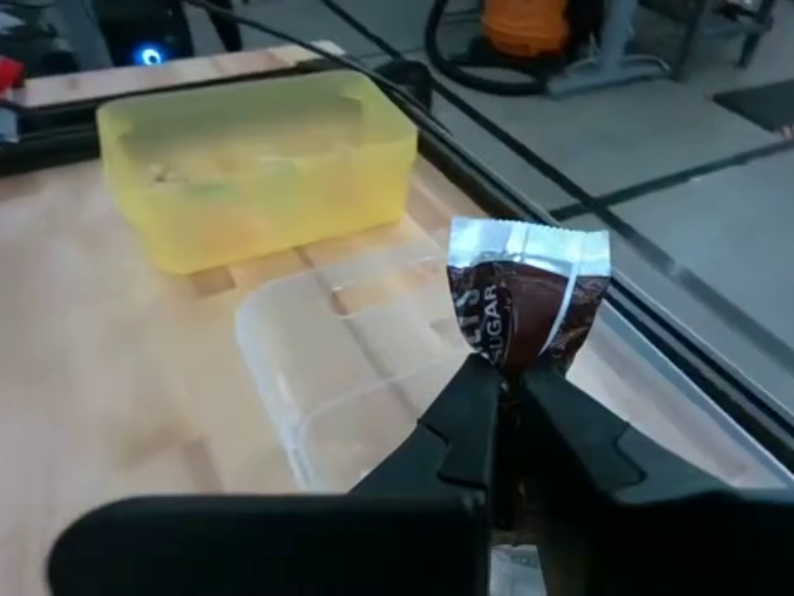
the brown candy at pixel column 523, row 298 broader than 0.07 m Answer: No
